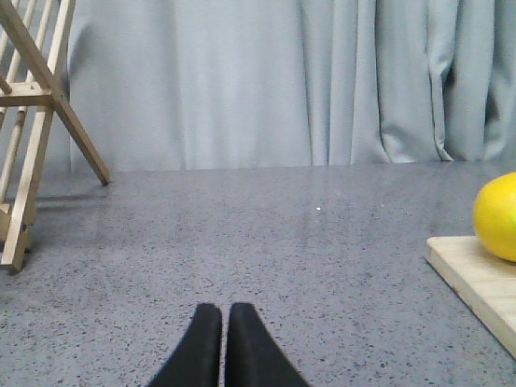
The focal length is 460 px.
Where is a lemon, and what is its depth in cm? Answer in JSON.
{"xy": [499, 200], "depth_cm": 31.2}
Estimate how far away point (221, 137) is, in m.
0.701
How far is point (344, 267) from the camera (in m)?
0.379
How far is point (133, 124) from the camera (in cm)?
69.1
